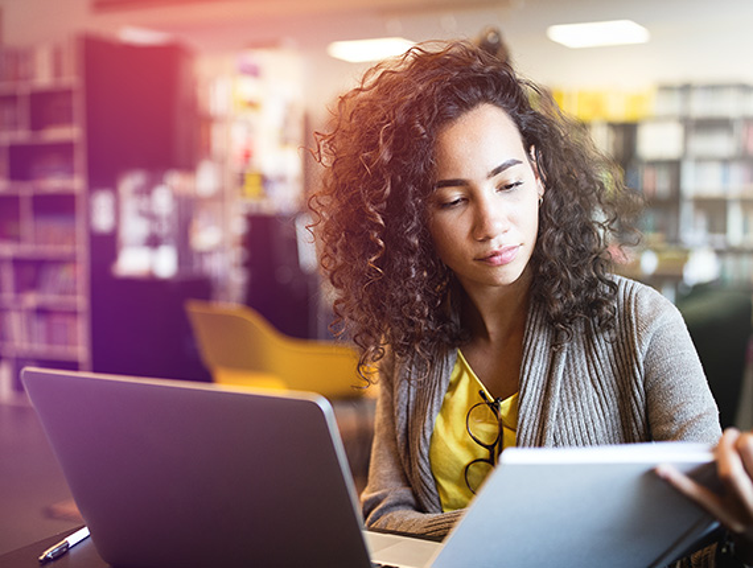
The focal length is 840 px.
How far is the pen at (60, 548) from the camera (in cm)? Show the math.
Opposite edges: (39, 562), (89, 530)
Physical span parallel to the image plane: about 7.8 cm
Apparent span = sqrt((89 - 39)^2 + (562 - 530)^2) = 59 px
Distance from the camera = focal length * physical span / apparent span = 840 * 7.8 / 59 = 111.1 cm
